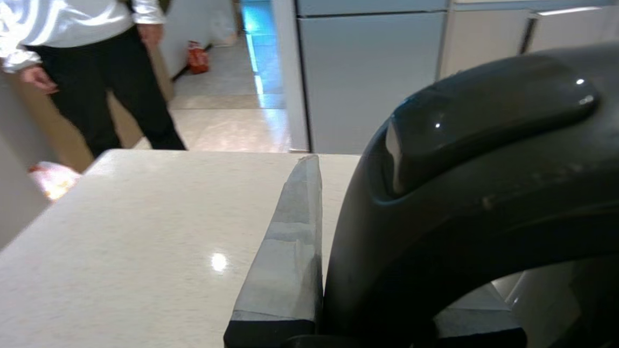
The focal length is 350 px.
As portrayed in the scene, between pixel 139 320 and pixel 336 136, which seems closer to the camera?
pixel 139 320

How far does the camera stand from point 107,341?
0.357m

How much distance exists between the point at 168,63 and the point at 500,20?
9.195 feet

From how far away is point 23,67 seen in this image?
1.263 m

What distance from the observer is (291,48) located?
1.813 meters

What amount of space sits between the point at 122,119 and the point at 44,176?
482 millimetres

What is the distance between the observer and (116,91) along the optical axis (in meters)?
1.462

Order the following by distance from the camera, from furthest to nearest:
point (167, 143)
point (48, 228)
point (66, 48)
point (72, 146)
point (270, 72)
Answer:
point (270, 72) → point (72, 146) → point (167, 143) → point (66, 48) → point (48, 228)

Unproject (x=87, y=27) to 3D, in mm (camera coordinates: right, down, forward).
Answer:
(-789, -518, 1280)

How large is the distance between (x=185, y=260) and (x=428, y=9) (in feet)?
5.232

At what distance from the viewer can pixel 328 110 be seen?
197.6 centimetres

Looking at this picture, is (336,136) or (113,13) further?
(336,136)

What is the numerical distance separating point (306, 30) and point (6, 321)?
1.625m

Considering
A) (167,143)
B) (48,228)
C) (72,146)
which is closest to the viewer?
(48,228)

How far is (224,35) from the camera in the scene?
13.991 feet

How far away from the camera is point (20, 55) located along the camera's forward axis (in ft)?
4.076

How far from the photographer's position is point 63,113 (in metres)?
1.428

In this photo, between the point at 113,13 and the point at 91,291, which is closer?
the point at 91,291

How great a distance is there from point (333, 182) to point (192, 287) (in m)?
0.250

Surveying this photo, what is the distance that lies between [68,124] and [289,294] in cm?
212.2

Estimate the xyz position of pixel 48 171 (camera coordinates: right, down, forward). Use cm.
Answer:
(-135.0, -1.1, 184.7)

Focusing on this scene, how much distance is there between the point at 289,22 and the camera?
1.736m

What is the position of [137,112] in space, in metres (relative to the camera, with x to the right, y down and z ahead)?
(-0.730, -0.259, 1.522)
